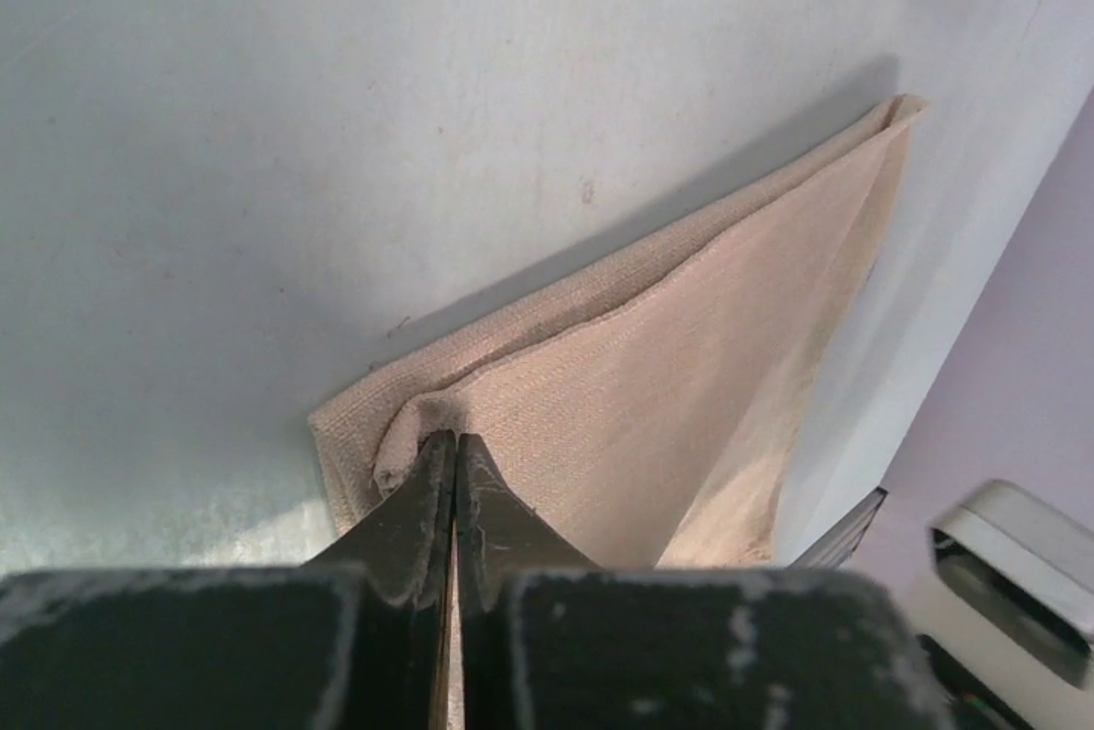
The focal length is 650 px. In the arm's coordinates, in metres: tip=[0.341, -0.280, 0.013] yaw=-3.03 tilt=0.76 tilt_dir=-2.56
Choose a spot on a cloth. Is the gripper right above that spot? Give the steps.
Cloth: at (626, 384)
Spot straight below the gripper: (447, 439)
Error right in the picture: about 0.058 m
Error up in the picture: about -0.005 m (measured in the arm's xy plane; from this camera angle, the point appears above the landing spot)
Picture right, in the arm's axes = (cos(yaw), sin(yaw)) = (cos(-3.03), sin(-3.03)) = (-0.994, -0.111)
Picture up, in the arm's axes = (-sin(yaw), cos(yaw)) = (0.111, -0.994)
Move = error right * picture right + error up * picture up = 0.058 * (-0.994, -0.111) + (-0.005) * (0.111, -0.994) = (-0.058, -0.001) m
Goal = tip + move = (0.341, -0.280) + (-0.058, -0.001) = (0.283, -0.281) m
Length of the move = sqrt((-0.058)^2 + (-0.001)^2) = 0.058 m
Lined up (within 0.02 m)? 0.058 >= 0.02, so no
